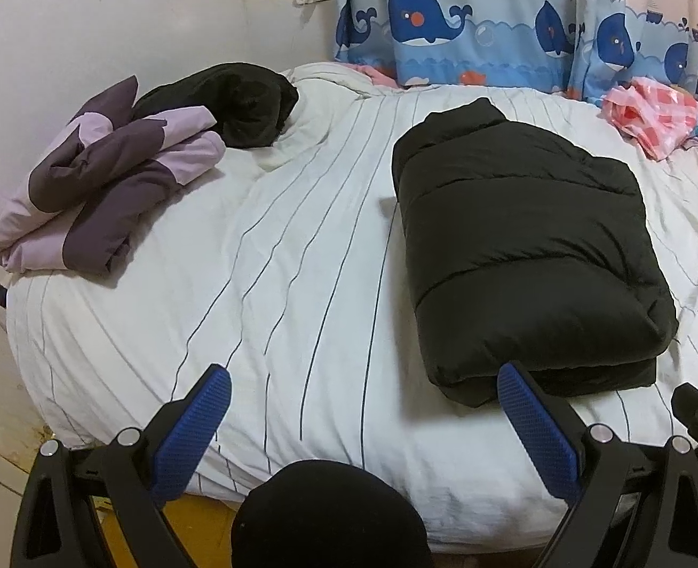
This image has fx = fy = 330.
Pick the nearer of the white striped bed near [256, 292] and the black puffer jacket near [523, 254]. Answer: The black puffer jacket
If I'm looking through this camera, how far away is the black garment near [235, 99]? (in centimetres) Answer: 54.6 centimetres
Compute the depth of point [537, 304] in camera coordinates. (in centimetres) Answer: 18.4 centimetres
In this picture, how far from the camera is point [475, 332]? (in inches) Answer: 7.5 inches
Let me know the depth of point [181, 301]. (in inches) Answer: 14.9 inches
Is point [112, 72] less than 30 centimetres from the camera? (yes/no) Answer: No
